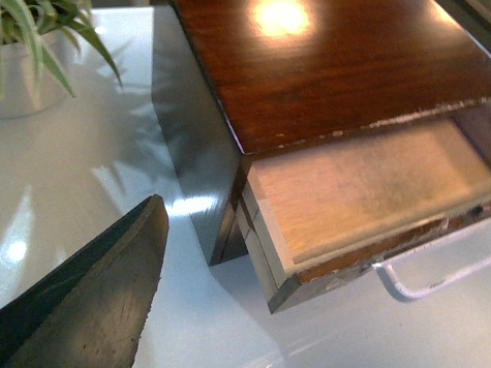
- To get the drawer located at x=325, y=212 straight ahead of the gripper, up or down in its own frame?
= down
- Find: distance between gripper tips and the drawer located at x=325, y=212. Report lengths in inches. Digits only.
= 11.4
